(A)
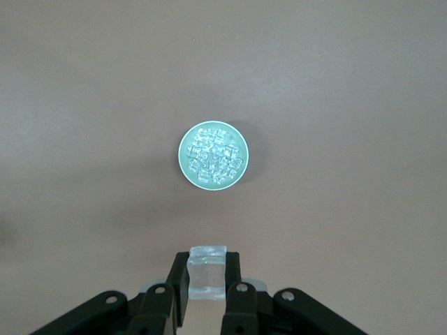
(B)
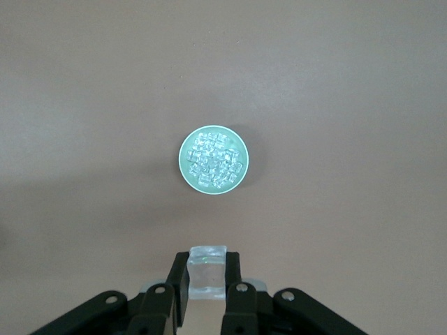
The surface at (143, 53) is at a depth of 53.3 cm.
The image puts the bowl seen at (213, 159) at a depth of 54.9 cm.
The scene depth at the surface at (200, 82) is 54.2 cm.
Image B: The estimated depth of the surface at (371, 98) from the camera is 54.4 cm.
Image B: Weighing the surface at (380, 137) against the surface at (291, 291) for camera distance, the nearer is the surface at (291, 291).
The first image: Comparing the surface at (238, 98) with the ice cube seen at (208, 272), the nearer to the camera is the ice cube seen at (208, 272).
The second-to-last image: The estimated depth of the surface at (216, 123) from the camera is 51.3 cm.
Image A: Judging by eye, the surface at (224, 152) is 54.7 cm from the camera.
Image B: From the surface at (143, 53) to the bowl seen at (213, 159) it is 25.3 cm.
